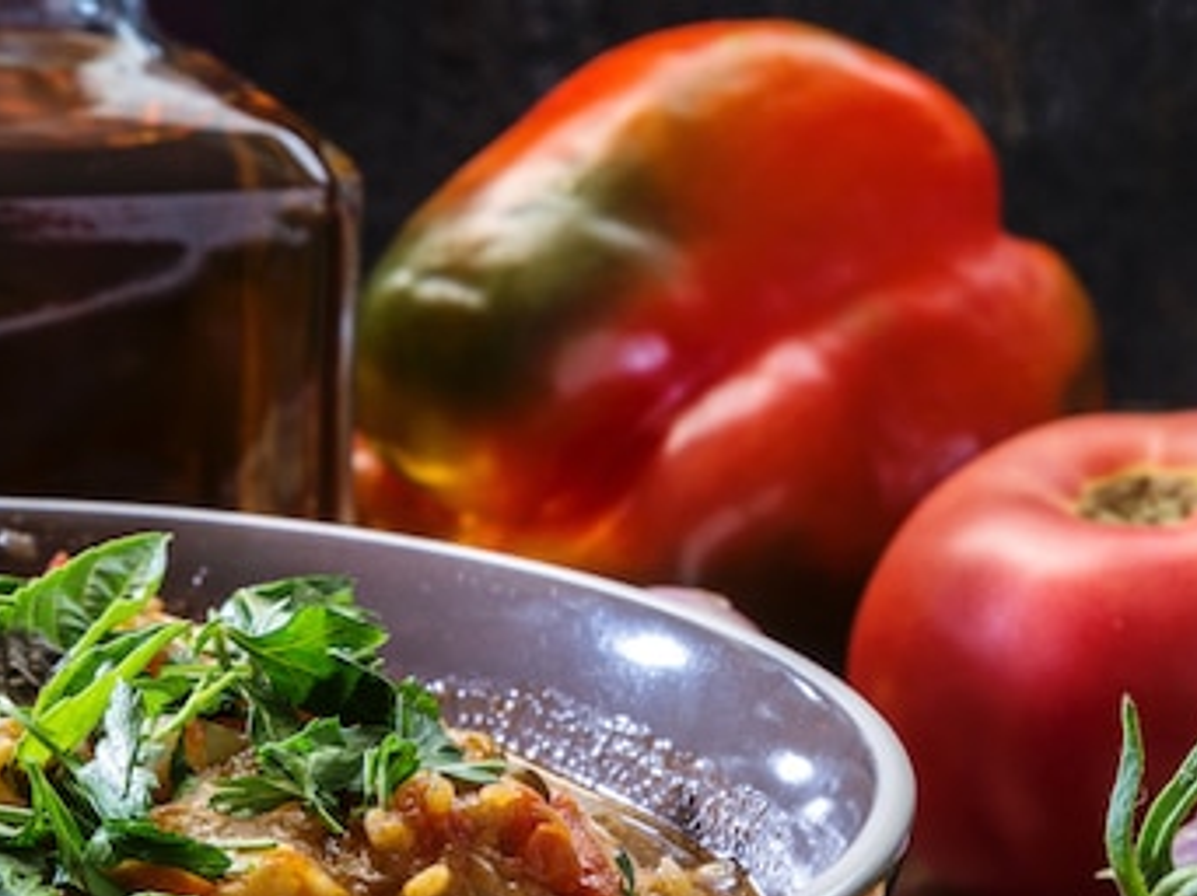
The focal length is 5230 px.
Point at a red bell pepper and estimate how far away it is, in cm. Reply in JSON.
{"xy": [715, 323], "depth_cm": 90.0}
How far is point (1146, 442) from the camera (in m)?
0.807
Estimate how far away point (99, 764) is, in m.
0.588
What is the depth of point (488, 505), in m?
0.905
